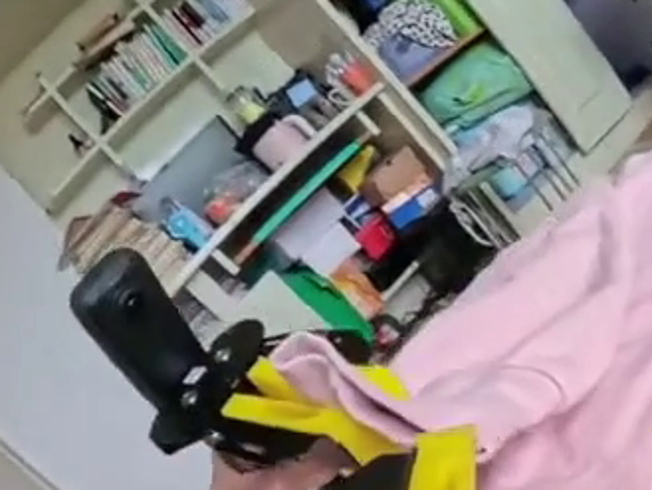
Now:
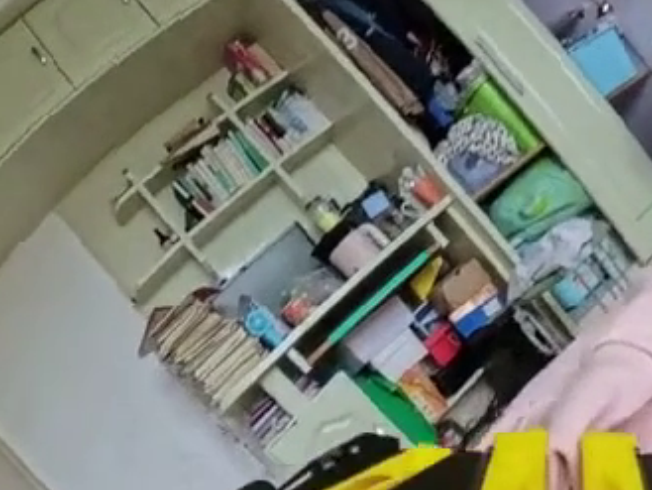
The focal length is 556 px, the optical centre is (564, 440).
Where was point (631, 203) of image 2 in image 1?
[574, 91]
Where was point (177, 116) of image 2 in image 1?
[90, 13]
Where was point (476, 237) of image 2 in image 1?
[409, 124]
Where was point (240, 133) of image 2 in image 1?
[157, 27]
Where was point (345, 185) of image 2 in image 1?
[269, 73]
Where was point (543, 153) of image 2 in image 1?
[482, 37]
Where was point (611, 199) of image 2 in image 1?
[553, 86]
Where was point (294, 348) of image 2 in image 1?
[219, 249]
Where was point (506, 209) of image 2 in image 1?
[441, 95]
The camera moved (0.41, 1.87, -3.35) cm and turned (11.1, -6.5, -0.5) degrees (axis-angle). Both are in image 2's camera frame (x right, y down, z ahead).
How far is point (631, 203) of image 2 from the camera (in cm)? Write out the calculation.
In image 1: (574, 91)
Lens distortion: too large to triangulate
Depth by eye ~ 239.7 cm
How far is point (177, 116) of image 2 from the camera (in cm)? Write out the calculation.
In image 1: (90, 13)
Lens distortion: too large to triangulate
Depth by eye ~ 204.8 cm
